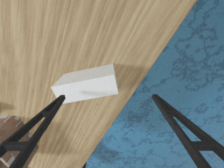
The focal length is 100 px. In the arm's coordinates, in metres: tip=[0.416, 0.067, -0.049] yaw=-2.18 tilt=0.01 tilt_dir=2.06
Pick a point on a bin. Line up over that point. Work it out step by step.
Bin: pixel (1, 133)
Spot straight below the gripper: (108, 90)
Offset right in the image: about -0.187 m
Offset up in the image: about -0.090 m
Image right, in the arm's axes = (cos(yaw), sin(yaw)) = (cos(-2.18), sin(-2.18)) = (-0.572, -0.820)
Image up, in the arm's axes = (-sin(yaw), cos(yaw)) = (0.820, -0.572)
Move = offset right * image right + offset up * image up = -0.187 * (-0.572, -0.820) + (-0.090) * (0.820, -0.572) = (0.033, 0.205) m
Goal = tip + move = (0.416, 0.067) + (0.033, 0.205) = (0.449, 0.272) m
Length of the move = sqrt(0.033^2 + 0.205^2) = 0.208 m
Lined up before moving (within 0.02 m)? 0.208 >= 0.02, so no
